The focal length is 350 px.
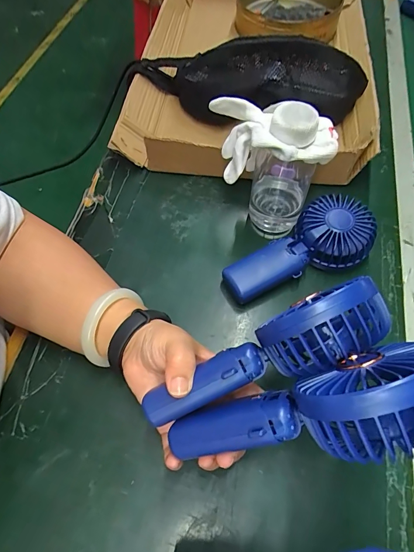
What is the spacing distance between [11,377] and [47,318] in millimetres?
81

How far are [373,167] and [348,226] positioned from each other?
157 millimetres

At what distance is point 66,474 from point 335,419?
253 mm

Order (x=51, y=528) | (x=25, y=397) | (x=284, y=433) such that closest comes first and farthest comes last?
(x=284, y=433) → (x=51, y=528) → (x=25, y=397)

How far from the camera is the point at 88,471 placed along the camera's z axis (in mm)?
309

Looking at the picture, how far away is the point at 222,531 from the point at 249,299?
21.2 cm

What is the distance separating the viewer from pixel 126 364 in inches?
11.89

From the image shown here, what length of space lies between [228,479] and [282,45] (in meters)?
0.507

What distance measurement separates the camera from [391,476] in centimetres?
30.2

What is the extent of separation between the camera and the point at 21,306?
1.080ft

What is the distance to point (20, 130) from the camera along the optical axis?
147.4cm

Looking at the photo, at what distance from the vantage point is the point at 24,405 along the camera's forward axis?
0.336 m

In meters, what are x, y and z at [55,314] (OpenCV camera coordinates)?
(-0.143, 0.036, 0.326)

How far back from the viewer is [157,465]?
31.1 centimetres

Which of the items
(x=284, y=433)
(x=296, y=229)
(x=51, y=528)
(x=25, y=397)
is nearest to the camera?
(x=284, y=433)

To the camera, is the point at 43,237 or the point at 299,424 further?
the point at 43,237

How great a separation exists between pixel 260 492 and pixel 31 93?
5.901 feet

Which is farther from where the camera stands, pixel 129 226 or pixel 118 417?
pixel 129 226

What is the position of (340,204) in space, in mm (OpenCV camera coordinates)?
(153, -81, 395)

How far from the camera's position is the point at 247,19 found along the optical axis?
58.8 centimetres

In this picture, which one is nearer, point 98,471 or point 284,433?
point 284,433

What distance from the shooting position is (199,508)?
0.296 metres

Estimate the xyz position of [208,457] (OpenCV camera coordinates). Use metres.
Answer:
(0.001, 0.129, 0.246)
